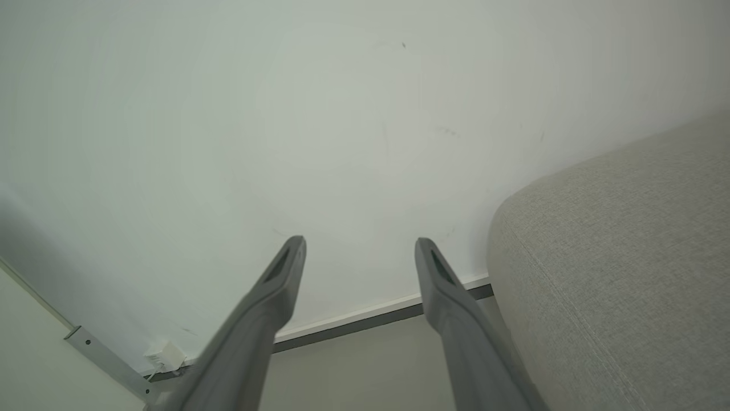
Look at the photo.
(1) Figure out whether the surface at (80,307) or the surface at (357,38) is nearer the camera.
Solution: The surface at (357,38), it seems.
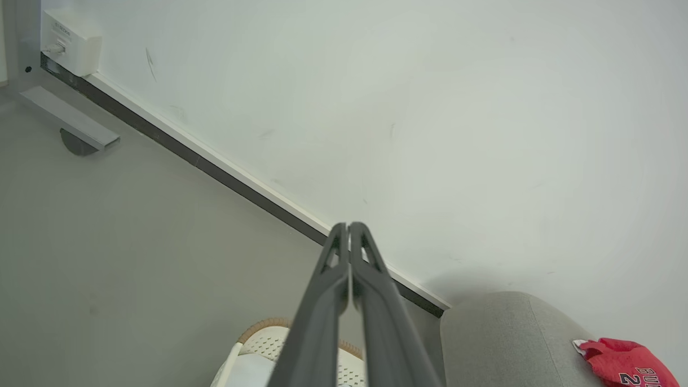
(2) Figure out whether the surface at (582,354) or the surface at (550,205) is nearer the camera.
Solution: The surface at (582,354), it seems.
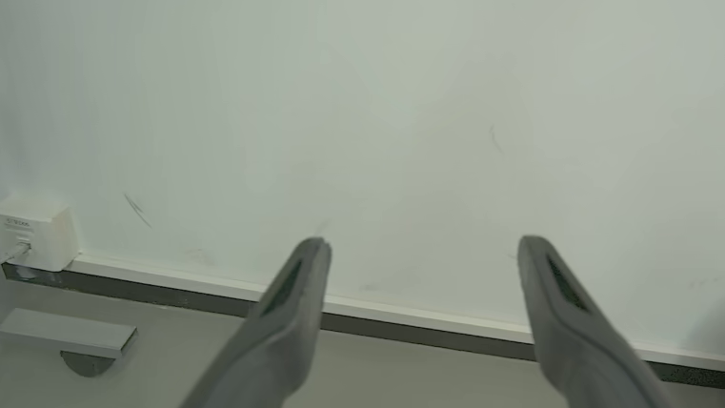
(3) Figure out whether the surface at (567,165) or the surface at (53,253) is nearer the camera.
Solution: The surface at (567,165), it seems.
